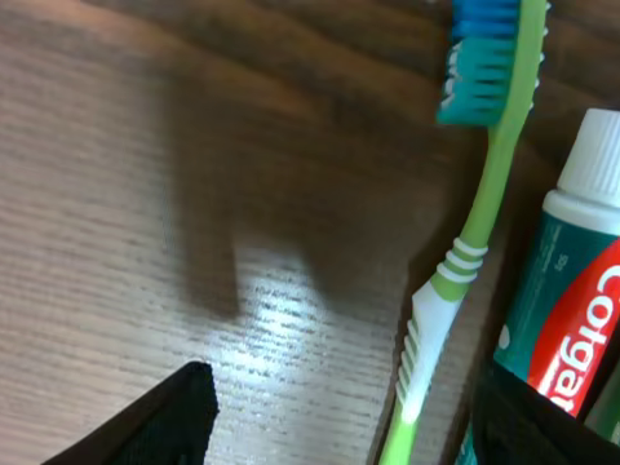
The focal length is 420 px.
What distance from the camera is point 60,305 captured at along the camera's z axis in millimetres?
114

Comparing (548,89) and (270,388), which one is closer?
(548,89)

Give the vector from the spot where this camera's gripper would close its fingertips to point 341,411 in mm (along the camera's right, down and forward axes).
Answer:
(6, 19, 28)

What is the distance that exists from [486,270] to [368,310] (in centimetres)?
3.3

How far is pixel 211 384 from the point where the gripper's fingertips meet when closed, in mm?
27

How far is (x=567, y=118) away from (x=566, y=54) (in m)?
0.014

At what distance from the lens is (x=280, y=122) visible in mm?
97

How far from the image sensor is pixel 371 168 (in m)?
0.099

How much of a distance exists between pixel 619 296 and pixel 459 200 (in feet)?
0.131

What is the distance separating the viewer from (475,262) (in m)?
0.096

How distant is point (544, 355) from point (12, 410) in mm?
146

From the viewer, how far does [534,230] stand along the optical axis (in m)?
0.103

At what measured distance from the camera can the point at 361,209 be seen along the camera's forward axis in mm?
103

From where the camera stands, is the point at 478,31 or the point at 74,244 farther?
the point at 74,244

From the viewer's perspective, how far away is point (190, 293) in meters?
0.111

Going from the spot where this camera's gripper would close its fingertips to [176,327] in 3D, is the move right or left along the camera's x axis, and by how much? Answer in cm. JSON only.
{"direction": "left", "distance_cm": 4.0}

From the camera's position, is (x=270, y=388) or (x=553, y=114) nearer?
(x=553, y=114)

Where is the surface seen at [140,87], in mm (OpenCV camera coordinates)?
(-38, -32, 95)

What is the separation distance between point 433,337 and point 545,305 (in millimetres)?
26

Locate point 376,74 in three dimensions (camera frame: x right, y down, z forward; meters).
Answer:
(0.015, -0.035, 0.093)

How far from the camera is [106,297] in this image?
11.3 cm

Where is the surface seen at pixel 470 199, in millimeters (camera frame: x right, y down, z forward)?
(39, -8, 101)

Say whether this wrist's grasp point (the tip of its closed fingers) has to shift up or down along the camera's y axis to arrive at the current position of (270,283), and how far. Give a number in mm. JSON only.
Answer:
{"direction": "up", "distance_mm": 21}

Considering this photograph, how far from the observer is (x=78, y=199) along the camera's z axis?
104 mm

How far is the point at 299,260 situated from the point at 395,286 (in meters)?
0.026
